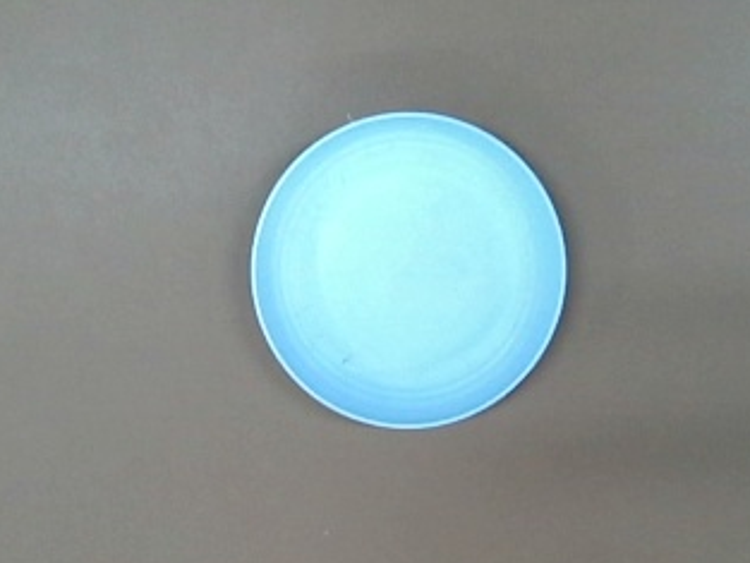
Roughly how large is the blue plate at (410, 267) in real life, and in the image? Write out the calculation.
Physical size ≈ 20.0 cm
Edge pixels: (408, 113), (408, 430)
Apparent size = 430 - 113 = 317 px
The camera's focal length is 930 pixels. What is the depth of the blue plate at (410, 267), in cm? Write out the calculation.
Depth = focal length · physical size / apparent size = 930 · 20.0 / 317 = 58.7 cm
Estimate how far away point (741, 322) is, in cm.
60.3
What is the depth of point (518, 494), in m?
0.64
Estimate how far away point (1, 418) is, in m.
0.65
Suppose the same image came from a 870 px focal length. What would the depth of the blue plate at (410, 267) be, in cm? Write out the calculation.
Depth = focal length · physical size / apparent size = 870 · 20.0 / 317 = 54.9 cm
